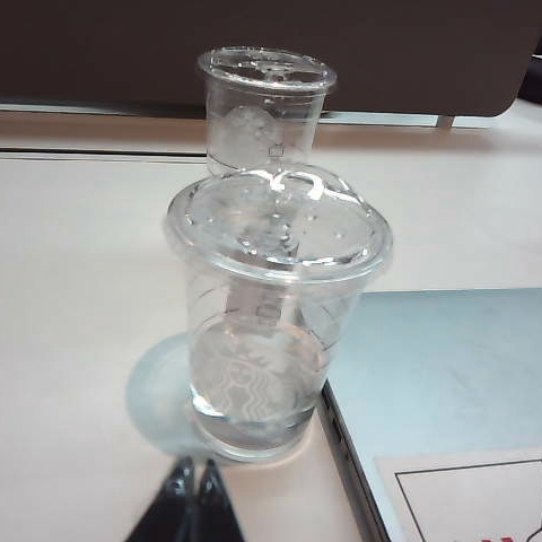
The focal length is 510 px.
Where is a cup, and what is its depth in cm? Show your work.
Position in the image: (265, 93)
Edge pixels: (207, 112), (323, 100)
Size in the image = √((323 - 207)² + (112 - 100)²) = 117 px
Real size ≈ 7.9 cm
Distance from the camera = focal length · real size / size in the image = 510 · 7.9 / 117 = 34.4 cm
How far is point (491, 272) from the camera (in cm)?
44.2
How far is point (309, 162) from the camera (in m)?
0.613
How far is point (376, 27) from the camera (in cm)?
65.9
